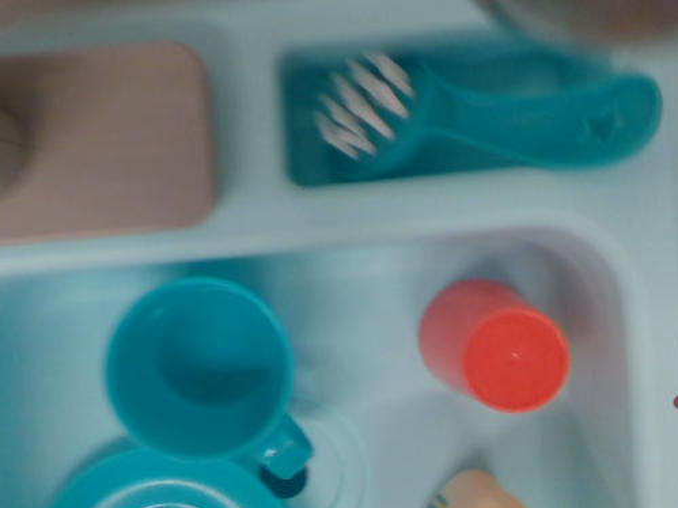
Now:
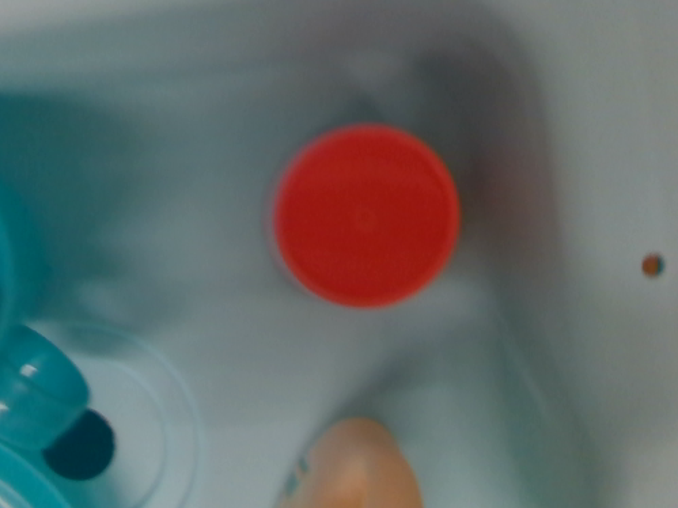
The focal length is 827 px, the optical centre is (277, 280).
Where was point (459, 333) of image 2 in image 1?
[546, 418]
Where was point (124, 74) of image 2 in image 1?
[346, 245]
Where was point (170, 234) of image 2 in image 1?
[358, 341]
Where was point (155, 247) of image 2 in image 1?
[347, 349]
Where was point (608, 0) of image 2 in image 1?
[661, 255]
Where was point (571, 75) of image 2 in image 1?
[639, 294]
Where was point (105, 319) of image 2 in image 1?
[310, 394]
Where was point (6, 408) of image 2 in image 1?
[275, 454]
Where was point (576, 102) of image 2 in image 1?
[641, 308]
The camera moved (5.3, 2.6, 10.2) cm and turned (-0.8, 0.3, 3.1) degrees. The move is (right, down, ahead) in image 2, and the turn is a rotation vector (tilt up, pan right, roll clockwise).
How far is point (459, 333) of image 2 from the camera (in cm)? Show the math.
Match in image 1: (546, 418)
Lens distortion: small
Corrected for the turn = (546, 418) rotated by (0.8, -0.3, -3.1) degrees = (547, 391)
Parallax in x = 547 − 459 = 88 px
Pixels from centre = 547 − 277 = 270 px
Depth = (focal length × move right − pixels from centre × move ahead) ÷ parallax = (827 × 5.3 − 270 × 10.2) ÷ 88 = (4383.1 − 2754) ÷ 88 = 1629.1 ÷ 88 = 18.5 cm
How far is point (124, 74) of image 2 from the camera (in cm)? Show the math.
Match in image 1: (346, 245)
Lens distortion: small
Corrected for the turn = (346, 245) rotated by (0.8, -0.3, -3.1) degrees = (339, 230)
Parallax in x = 339 − 124 = 215 px
Pixels from centre = 339 − 277 = 62 px
Depth = (focal length × move right − pixels from centre × move ahead) ÷ parallax = (827 × 5.3 − 62 × 10.2) ÷ 215 = (4383.1 − 632.4) ÷ 215 = 3750.7 ÷ 215 = 17.4 cm
